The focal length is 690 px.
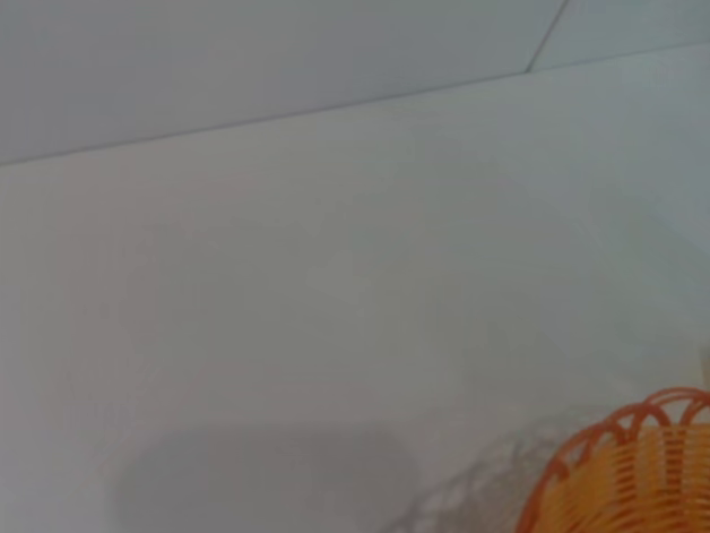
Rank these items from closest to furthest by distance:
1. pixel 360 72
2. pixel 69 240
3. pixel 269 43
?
pixel 69 240
pixel 269 43
pixel 360 72

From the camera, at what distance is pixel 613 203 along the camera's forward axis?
1.472 feet

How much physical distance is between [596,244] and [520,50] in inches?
6.46

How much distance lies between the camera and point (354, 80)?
1.332ft

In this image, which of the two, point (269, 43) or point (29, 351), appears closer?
point (29, 351)

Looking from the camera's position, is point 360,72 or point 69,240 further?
point 360,72

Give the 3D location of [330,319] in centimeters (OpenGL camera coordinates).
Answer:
(-1.1, -2.4, -30.5)

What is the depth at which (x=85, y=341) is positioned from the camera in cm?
25.9

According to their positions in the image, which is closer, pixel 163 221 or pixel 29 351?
pixel 29 351

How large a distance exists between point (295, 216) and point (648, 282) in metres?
0.207

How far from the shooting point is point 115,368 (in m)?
0.256

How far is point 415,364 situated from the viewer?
302 mm

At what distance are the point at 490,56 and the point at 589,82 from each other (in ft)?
0.446

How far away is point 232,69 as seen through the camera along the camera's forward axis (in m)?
0.340

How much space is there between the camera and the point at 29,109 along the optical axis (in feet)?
0.949

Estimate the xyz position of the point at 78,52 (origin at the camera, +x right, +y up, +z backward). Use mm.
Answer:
(-113, 87, -282)

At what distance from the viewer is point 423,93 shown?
1.530ft

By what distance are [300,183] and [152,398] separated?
0.152 metres

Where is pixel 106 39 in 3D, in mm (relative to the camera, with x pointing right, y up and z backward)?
(-102, 94, -285)

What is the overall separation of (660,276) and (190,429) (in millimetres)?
291

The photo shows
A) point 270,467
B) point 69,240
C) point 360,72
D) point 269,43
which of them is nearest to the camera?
point 270,467

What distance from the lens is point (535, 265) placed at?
0.378 meters

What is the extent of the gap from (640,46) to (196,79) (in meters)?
0.445
